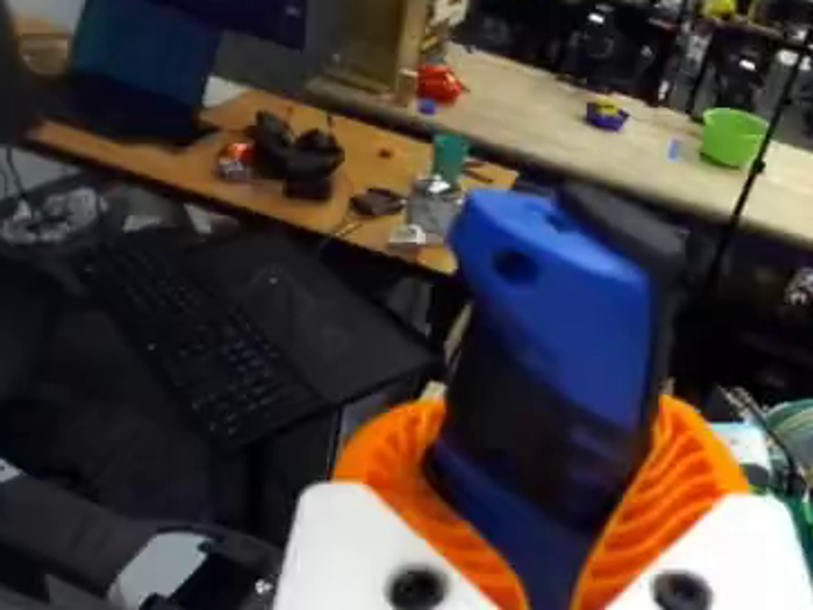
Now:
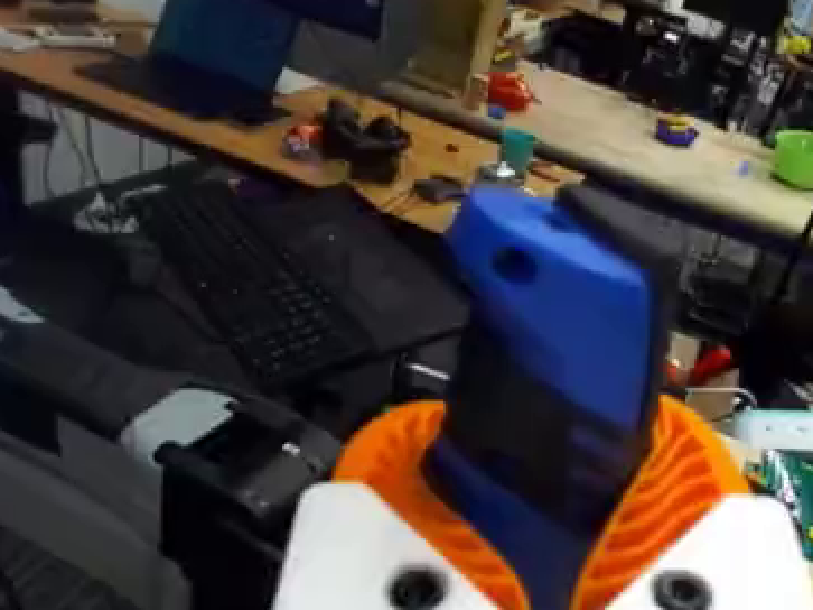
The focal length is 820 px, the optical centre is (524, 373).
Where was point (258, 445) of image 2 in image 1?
[232, 584]
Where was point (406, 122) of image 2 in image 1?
[337, 129]
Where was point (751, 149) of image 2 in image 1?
[680, 125]
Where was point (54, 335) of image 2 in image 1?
[33, 490]
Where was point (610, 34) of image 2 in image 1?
out of view
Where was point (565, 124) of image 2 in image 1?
[496, 114]
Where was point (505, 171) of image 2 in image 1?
[438, 185]
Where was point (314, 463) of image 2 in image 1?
hidden
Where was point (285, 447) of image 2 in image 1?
[258, 587]
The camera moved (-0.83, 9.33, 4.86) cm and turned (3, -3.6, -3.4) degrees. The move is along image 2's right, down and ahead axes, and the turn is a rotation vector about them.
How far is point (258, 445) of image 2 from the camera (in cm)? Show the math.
Same point in image 1: (232, 584)
Lens distortion: small
Corrected for the turn = (232, 584) rotated by (-3, 3.6, 3.4) degrees = (272, 609)
Shift in y = 609 - 445 = 164 px
Pixels from centre = 609 - 373 = 236 px
Depth = (focal length × move down - pixels from centre × move ahead) / shift = (820 × 9.33 - 236 × 4.86) / 164 = (7650.6 - 1146.96) / 164 = 6503.64 / 164 = 39.7 cm
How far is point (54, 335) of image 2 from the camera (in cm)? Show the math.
Same point in image 1: (33, 490)
Lens distortion: small
Corrected for the turn = (33, 490) rotated by (-3, 3.6, 3.4) degrees = (90, 502)
Shift in y = 502 - 335 = 167 px
Pixels from centre = 502 - 373 = 129 px
Depth = (focal length × move down - pixels from centre × move ahead) / shift = (820 × 9.33 - 129 × 4.86) / 167 = (7650.6 - 626.94) / 167 = 7023.66 / 167 = 42.1 cm
